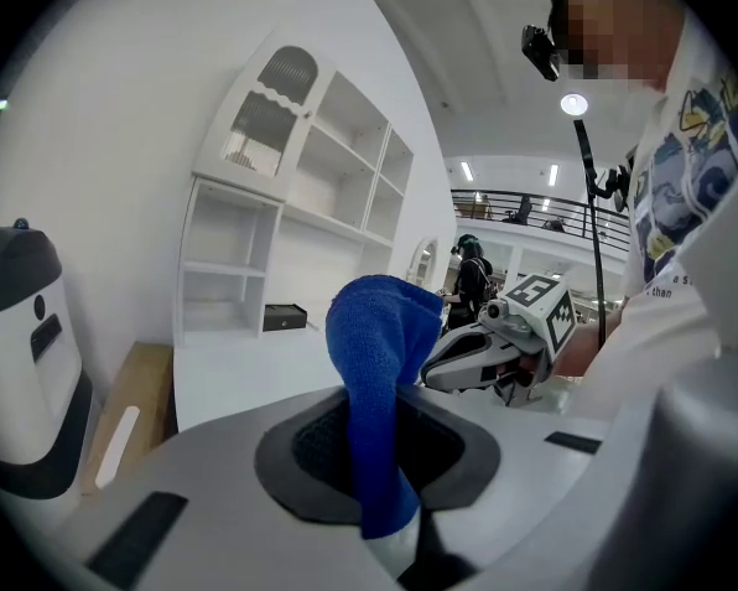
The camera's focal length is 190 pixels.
- the cloth located at column 378, row 383 camera range: 88 mm
- the spot at column 468, row 335 depth estimate: 210 mm
- Euclidean the spot at column 384, row 285–the cloth located at column 378, row 383: 57 mm
- lens-to-spot at column 434, row 187 distance: 1763 mm
- camera range to the spot at column 240, row 257: 704 mm
- estimated depth of the spot at column 384, row 285: 114 mm
